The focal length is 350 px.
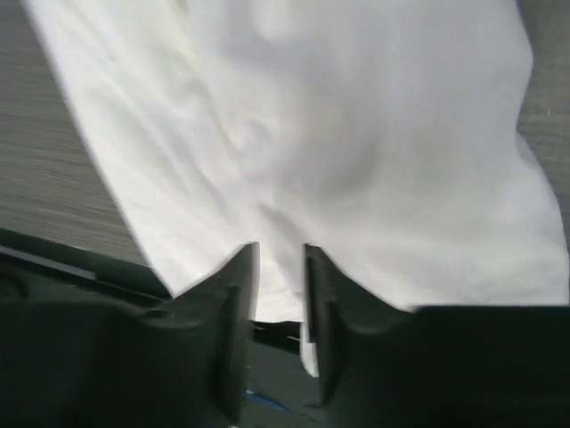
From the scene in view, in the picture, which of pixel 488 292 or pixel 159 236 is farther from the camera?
pixel 159 236

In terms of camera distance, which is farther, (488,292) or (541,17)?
(488,292)

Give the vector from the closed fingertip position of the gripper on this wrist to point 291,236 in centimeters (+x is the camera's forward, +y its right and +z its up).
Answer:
(4.8, 0.6, 0.5)

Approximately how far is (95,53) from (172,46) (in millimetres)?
49

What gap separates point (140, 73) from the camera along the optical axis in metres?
0.183

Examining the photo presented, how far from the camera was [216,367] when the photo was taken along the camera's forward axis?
0.221 ft

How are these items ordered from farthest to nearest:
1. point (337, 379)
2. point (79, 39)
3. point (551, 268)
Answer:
point (79, 39) → point (551, 268) → point (337, 379)

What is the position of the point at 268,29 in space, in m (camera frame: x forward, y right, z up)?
(0.153, -0.008, 0.081)

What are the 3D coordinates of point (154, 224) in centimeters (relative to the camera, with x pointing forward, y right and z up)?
(22.7, -8.6, -0.7)

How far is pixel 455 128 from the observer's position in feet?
0.484

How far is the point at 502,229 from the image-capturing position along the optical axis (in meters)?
0.159

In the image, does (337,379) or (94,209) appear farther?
(94,209)

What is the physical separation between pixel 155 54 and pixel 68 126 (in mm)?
85

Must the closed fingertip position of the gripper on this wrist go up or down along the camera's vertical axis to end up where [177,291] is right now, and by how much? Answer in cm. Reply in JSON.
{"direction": "down", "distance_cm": 3.7}

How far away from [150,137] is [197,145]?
30 millimetres

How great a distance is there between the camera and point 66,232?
262 mm

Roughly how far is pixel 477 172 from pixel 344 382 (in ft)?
0.416

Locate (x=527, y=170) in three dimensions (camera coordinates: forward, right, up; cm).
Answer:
(14.6, 10.2, 1.8)

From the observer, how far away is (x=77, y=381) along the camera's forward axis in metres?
0.030

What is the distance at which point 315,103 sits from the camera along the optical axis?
0.161 metres

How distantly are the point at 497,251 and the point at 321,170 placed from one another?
0.092 metres

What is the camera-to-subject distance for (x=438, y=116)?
0.483 ft

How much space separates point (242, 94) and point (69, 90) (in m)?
0.113

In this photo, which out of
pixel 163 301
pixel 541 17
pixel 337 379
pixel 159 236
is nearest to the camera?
pixel 337 379

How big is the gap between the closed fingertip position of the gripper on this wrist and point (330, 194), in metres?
0.048

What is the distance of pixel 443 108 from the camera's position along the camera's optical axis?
0.146 metres

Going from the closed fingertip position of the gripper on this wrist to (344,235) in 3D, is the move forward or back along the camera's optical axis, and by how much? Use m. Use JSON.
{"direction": "forward", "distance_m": 0.038}
